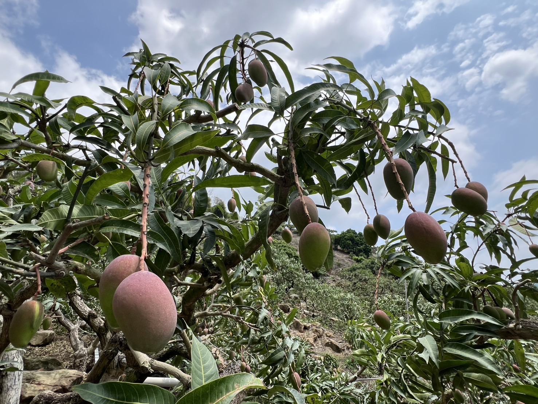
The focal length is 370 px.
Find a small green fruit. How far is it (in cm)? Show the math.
Pixel: (26, 323)
Edge pixels: (14, 346), (36, 300)
Span in the image = √((36 - 14)² + (346 - 300)²) = 51 px
Physical span ≈ 10.6 cm
Depth = focal length × physical span / span in the image = 370 × 10.6 / 51 = 76.9 cm
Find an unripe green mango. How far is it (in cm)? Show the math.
Pixel: (145, 311)
Edge pixels: (135, 272), (154, 352)
Span in the image = √((154 - 135)² + (352 - 272)²) = 82 px
Physical span ≈ 11.2 cm
Depth = focal length × physical span / span in the image = 370 × 11.2 / 82 = 50.5 cm
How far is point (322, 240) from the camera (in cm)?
61.9
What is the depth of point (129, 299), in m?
0.49
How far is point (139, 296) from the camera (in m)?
0.49
